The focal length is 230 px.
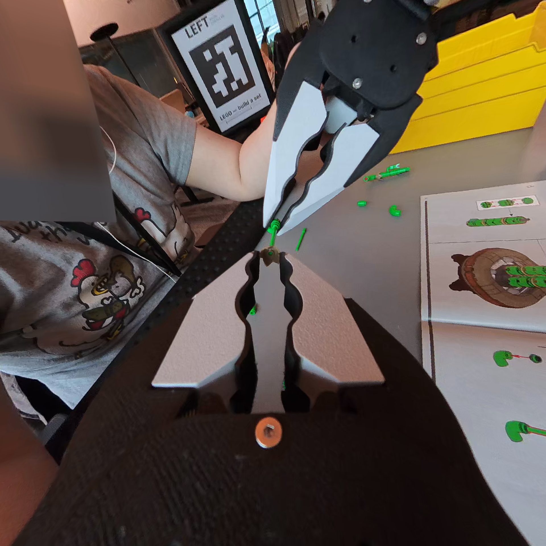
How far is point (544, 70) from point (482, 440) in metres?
0.42

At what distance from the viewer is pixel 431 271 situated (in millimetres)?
228

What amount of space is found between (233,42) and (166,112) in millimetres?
529

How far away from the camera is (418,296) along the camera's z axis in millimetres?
218

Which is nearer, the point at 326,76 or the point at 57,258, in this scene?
the point at 326,76

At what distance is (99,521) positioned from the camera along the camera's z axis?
39 millimetres

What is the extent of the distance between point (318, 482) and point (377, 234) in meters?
0.29

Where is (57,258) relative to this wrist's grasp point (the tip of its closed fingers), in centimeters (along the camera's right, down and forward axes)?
(-25.7, -0.5, 12.1)

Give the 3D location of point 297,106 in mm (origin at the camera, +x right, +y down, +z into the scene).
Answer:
(17, -114, 157)

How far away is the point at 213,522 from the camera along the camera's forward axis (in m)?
0.04

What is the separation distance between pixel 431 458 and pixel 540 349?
17.8cm

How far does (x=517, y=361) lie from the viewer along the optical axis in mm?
154

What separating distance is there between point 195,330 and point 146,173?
1.256 ft

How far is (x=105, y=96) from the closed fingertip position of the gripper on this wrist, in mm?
374

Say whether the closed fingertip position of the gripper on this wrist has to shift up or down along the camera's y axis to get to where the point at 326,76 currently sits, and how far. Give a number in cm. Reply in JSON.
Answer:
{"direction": "up", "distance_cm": 12.1}

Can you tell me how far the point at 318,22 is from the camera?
144mm

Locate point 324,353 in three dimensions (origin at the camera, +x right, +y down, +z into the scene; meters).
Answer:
(0.016, 0.025, 0.072)

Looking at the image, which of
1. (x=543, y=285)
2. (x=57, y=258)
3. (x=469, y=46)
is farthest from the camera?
(x=469, y=46)

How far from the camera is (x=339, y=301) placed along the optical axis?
3.67 inches

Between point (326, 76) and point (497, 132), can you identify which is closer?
point (326, 76)

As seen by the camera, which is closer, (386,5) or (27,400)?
(386,5)

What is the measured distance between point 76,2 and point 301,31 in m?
3.40

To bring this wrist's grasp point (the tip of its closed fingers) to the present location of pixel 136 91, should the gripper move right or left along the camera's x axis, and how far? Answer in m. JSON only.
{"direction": "left", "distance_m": 0.207}

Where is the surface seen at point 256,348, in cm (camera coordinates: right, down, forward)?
(-1.8, 8.2, 24.7)

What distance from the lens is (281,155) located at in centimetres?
16.7

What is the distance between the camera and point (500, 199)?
0.26 m

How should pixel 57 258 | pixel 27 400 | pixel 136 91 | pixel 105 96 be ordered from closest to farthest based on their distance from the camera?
pixel 57 258, pixel 105 96, pixel 136 91, pixel 27 400
